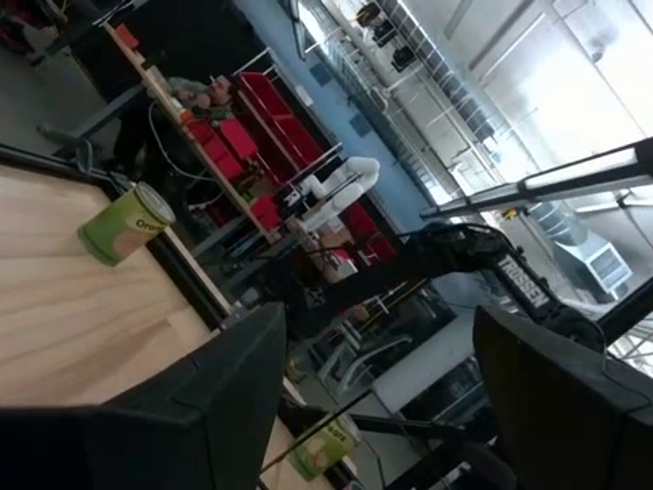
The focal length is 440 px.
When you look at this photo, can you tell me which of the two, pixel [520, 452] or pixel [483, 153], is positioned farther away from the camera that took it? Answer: Pixel [483, 153].
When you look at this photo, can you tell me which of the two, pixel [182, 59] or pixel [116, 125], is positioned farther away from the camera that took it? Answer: Pixel [182, 59].
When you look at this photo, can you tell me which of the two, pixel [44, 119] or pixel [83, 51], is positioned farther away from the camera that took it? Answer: Pixel [83, 51].
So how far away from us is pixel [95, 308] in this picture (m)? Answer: 0.50 m.
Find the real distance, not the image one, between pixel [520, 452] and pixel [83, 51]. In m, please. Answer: 5.55 m.
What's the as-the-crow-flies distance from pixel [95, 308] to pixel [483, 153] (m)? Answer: 4.26 m.
